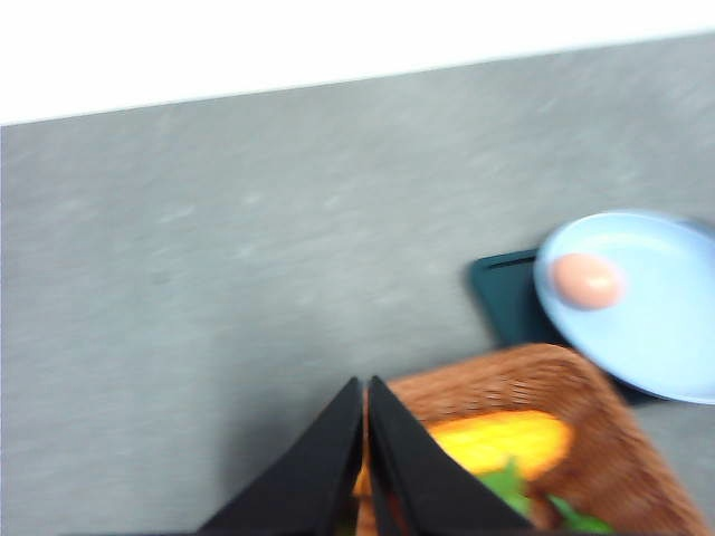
<question>Find the distance between point (180, 70) and point (659, 423).
1. 0.975 m 2. 0.620 m</question>
<answer>2</answer>
<question>Find the distance between point (666, 130) and point (460, 131).
1. 0.272 m 2. 0.453 m</question>
<answer>1</answer>
<question>Find the distance between point (566, 461) and point (142, 433).
1. 0.072 m 2. 0.147 m 3. 0.035 m 4. 0.301 m</question>
<answer>4</answer>
<question>Of point (666, 130) and point (659, 423), is the latter farther from the camera?
1. No 2. Yes</question>
<answer>1</answer>
<question>Which is further off, point (278, 519) or point (142, 433)?
1. point (278, 519) 2. point (142, 433)</question>
<answer>2</answer>
<question>Estimate depth: point (460, 131).
1. 1.341 m 2. 0.637 m</question>
<answer>2</answer>
<question>I'd like the distance from the camera to point (566, 461).
1. 0.155 m 2. 0.103 m 3. 0.352 m 4. 0.234 m</question>
<answer>3</answer>
